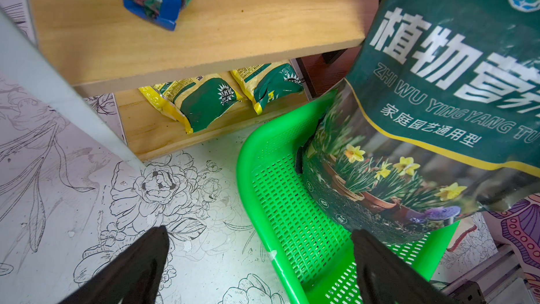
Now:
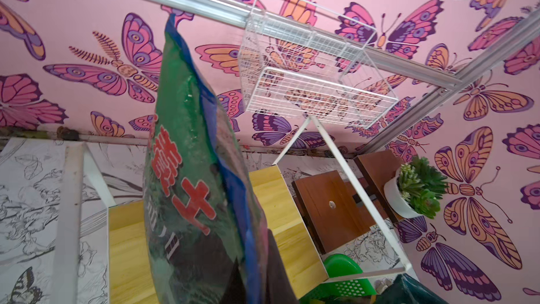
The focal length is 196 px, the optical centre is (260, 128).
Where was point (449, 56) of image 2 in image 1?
out of view
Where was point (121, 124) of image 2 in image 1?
out of view
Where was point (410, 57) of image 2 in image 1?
out of view
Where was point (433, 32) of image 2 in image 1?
out of view
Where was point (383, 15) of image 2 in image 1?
out of view
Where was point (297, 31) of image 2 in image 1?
out of view
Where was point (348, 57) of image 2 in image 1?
out of view
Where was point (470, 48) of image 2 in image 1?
out of view
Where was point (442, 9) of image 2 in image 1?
out of view
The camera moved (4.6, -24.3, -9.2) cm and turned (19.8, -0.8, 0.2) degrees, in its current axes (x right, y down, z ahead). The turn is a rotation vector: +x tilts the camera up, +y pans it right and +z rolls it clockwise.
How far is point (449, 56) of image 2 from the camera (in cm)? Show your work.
Same point in image 1: out of view, so can't triangulate
Estimated depth ≈ 54.6 cm
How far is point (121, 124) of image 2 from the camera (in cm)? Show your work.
Same point in image 1: out of view, so can't triangulate
Estimated depth ≈ 52.6 cm
